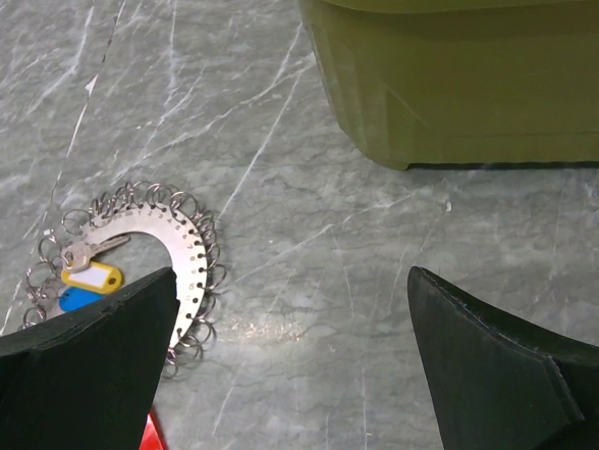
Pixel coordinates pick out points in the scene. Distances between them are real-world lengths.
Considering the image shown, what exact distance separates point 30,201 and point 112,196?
0.086 metres

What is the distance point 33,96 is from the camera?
1.383 ft

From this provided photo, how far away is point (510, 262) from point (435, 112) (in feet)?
0.376

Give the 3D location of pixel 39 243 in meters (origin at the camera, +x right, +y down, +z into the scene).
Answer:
(-0.222, 0.016, 0.341)

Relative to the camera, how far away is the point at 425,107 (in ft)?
0.690

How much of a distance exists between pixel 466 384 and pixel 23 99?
0.496 m

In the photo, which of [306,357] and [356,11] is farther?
[306,357]

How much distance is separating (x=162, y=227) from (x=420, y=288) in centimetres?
24.1

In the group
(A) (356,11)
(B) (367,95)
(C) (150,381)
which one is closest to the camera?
(C) (150,381)

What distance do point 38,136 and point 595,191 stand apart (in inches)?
18.90

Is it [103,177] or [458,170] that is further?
[103,177]

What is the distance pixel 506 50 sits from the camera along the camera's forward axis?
0.164 meters

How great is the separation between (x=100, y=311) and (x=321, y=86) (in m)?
0.293

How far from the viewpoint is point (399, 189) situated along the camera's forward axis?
0.293 m

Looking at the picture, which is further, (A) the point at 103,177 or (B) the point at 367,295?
(A) the point at 103,177

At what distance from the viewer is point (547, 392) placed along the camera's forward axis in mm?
63

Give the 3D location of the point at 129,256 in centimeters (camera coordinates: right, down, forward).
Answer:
(-13.4, 2.5, 31.8)

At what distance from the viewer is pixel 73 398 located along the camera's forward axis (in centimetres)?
8.4

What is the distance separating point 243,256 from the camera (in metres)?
0.297

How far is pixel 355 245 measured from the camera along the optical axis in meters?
0.283

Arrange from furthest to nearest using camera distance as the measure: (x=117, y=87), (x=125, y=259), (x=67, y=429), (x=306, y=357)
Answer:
(x=117, y=87), (x=125, y=259), (x=306, y=357), (x=67, y=429)

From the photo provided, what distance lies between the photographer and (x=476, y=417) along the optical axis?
0.294ft

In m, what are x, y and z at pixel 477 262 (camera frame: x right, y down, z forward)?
(0.117, 0.025, 0.260)
